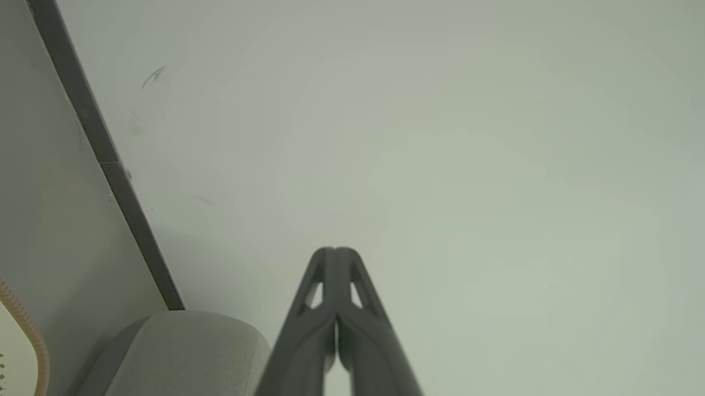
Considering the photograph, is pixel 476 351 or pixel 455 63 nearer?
pixel 455 63

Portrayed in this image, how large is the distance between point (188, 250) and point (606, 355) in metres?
1.114

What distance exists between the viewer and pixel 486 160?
786 millimetres

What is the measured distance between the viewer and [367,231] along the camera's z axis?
0.855m

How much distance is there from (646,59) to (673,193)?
0.270 m

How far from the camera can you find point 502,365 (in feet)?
3.248

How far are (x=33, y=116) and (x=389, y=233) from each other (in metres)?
0.717

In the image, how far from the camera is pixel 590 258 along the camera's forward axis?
32.53 inches

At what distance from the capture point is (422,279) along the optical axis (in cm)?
91.0

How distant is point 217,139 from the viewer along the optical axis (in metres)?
0.753

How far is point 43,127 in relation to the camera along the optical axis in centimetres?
67.7

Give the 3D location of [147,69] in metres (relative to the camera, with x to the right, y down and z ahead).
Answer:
(-0.371, -0.233, 0.691)

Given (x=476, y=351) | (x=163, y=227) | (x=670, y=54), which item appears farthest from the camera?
(x=476, y=351)

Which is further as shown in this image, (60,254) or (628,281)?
(628,281)

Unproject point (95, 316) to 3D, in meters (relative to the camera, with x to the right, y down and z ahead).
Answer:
(-0.552, 0.253, 0.768)

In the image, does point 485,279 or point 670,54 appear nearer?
point 670,54

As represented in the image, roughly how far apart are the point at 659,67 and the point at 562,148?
0.639 feet

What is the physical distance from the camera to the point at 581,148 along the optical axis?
0.732 meters

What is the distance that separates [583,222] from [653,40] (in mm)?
345

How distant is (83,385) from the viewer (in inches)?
26.43

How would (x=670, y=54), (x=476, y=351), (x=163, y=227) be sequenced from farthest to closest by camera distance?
(x=476, y=351) → (x=163, y=227) → (x=670, y=54)

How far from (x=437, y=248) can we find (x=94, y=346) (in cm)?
77.9

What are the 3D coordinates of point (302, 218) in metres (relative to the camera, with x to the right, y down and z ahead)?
(-0.110, 0.045, 0.836)
